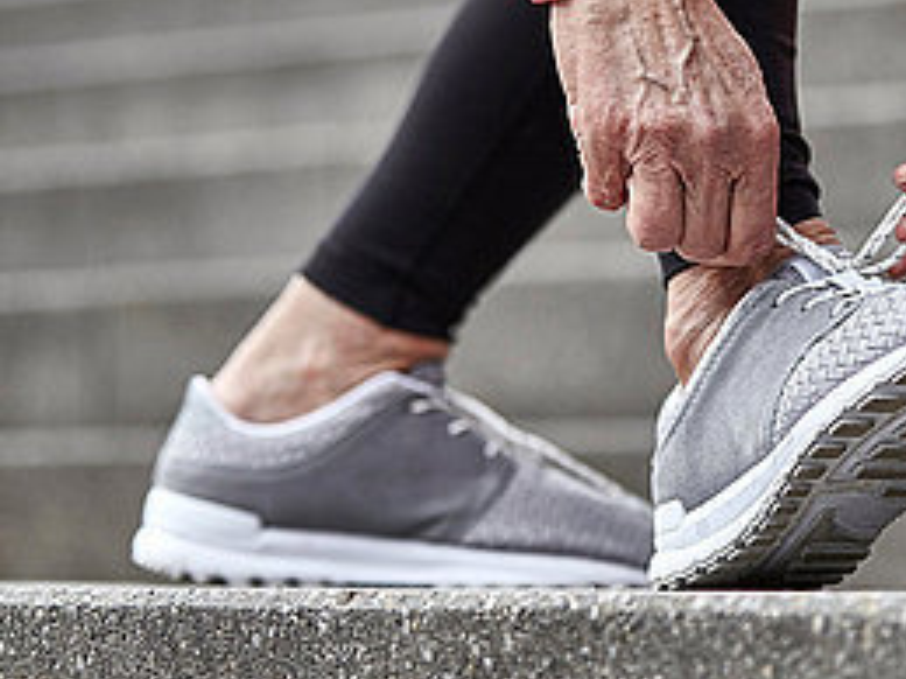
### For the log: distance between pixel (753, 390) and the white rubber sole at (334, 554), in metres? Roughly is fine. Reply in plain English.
Pixel (753, 390) and the white rubber sole at (334, 554) sit about 0.4 m from each other.

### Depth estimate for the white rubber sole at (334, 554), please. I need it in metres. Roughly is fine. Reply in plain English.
From the viewpoint of this photo, the white rubber sole at (334, 554) is 2.1 m away.

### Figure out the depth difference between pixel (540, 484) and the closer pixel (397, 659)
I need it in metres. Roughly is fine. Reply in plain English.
The depth offset of pixel (540, 484) relative to pixel (397, 659) is 0.4 m.

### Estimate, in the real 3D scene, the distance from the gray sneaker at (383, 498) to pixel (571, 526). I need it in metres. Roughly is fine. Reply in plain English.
The actual distance between the gray sneaker at (383, 498) and pixel (571, 526) is close to 0.1 m.

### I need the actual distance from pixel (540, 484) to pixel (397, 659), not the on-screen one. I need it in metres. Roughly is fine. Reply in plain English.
The straight-line distance between pixel (540, 484) and pixel (397, 659) is 0.4 m.

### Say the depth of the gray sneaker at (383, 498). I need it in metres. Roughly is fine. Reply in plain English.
The depth of the gray sneaker at (383, 498) is 2.1 m.

